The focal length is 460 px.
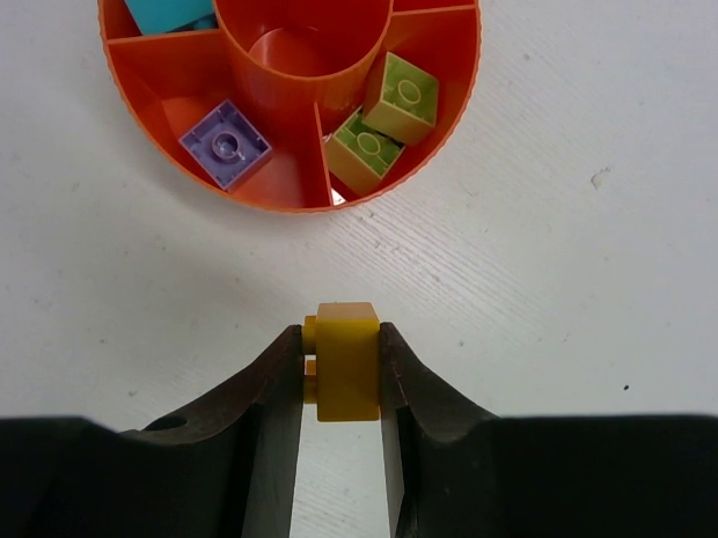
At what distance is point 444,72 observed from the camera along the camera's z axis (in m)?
0.219

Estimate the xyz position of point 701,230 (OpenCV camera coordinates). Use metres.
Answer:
(0.243, -0.027, 0.322)

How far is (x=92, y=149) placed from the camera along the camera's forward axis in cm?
25.5

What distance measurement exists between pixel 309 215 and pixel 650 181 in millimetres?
235

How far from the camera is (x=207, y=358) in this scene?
272mm

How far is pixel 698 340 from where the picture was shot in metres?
0.326

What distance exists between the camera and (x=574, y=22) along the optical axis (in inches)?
11.71

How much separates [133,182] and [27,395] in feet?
0.445

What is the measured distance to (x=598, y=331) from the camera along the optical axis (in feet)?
1.026

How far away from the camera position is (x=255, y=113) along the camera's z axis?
0.705 ft

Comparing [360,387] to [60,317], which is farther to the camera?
[60,317]

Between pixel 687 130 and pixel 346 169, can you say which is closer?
pixel 346 169

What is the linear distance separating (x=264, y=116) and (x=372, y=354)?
5.09 inches

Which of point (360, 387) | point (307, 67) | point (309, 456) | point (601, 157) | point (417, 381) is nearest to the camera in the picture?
point (417, 381)

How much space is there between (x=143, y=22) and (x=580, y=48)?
0.264 metres

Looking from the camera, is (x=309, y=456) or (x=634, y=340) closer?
(x=309, y=456)

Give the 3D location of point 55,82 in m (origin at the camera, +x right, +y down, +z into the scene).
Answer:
(-0.168, -0.103, 0.251)

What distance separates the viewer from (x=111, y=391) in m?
0.264

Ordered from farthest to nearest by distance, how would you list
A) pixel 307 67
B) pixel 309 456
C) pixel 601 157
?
pixel 601 157
pixel 309 456
pixel 307 67

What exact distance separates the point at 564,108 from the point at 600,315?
0.142 meters

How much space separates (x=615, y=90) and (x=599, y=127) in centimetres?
2.7

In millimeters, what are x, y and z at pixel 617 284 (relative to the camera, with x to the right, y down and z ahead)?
(178, 10, 313)

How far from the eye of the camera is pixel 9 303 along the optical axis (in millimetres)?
253
